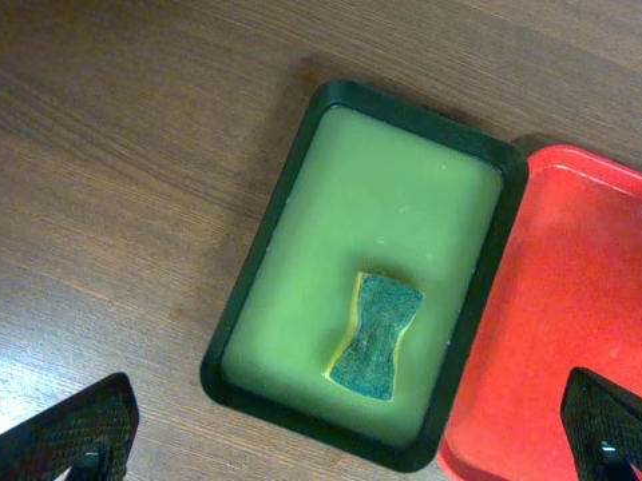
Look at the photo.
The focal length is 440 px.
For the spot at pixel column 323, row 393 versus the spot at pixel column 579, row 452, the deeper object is the spot at pixel column 323, row 393.
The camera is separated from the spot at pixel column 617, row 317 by 36.2 cm.
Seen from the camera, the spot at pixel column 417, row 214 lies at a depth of 37.3 cm.
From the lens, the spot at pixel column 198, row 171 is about 38.4 cm away.
